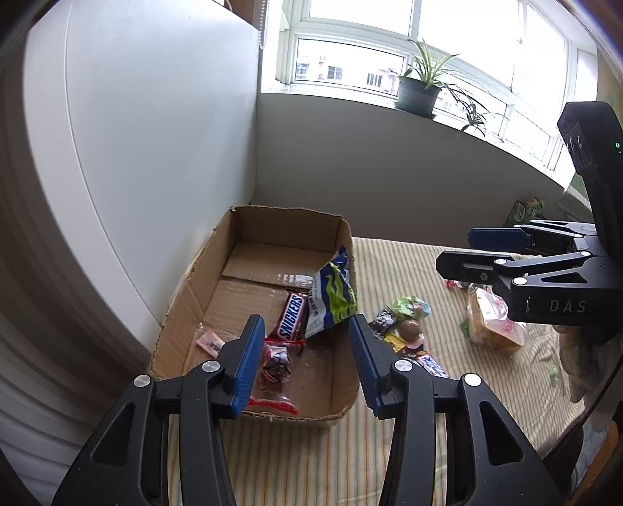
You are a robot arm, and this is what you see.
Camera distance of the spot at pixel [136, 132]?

about 15.1 cm

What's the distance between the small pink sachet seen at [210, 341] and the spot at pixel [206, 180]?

about 25.5 cm

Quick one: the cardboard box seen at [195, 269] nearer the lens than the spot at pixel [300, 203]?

yes

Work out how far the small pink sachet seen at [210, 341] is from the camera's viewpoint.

about 22.8 cm

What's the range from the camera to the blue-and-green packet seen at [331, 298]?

about 24.2 cm

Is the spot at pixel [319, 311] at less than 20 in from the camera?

yes

